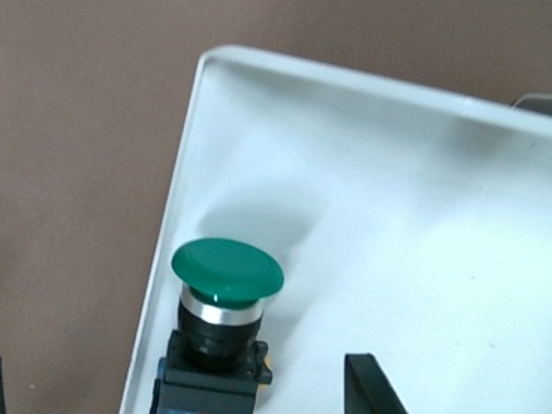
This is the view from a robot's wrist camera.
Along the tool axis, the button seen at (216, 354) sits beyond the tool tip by 18 mm.
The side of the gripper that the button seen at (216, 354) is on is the right.
